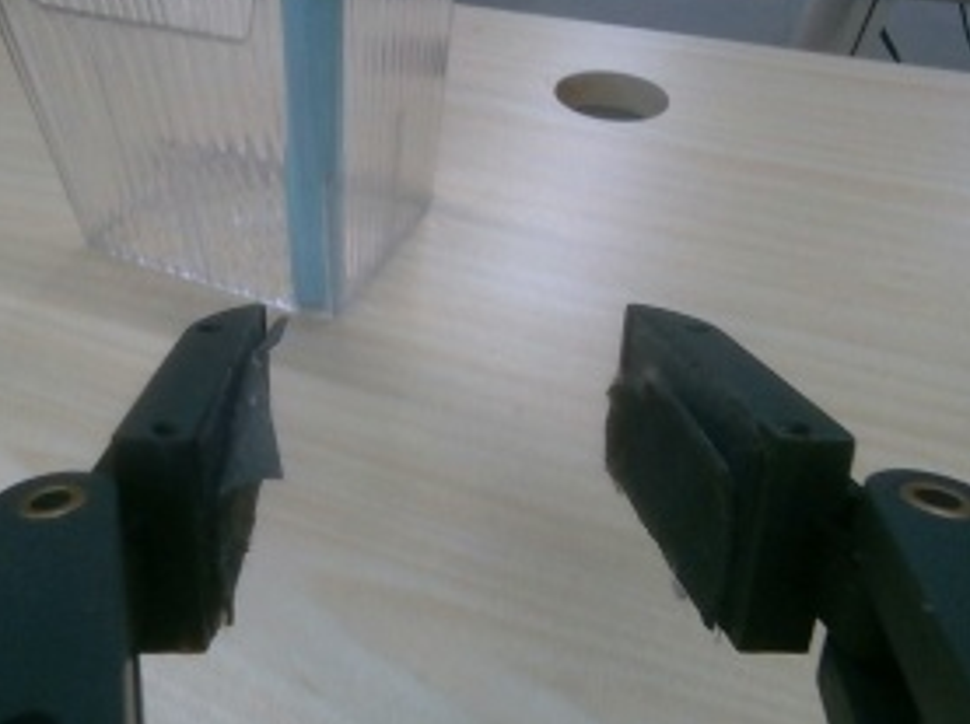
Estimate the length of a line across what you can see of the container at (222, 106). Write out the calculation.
Actual span: about 11.9 cm
Edge pixels: (33, 103), (439, 103)
Span in the image = 439 - 33 = 406 px
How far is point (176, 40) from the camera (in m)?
0.180
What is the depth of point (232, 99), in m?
0.183
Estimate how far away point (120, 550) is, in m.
0.061
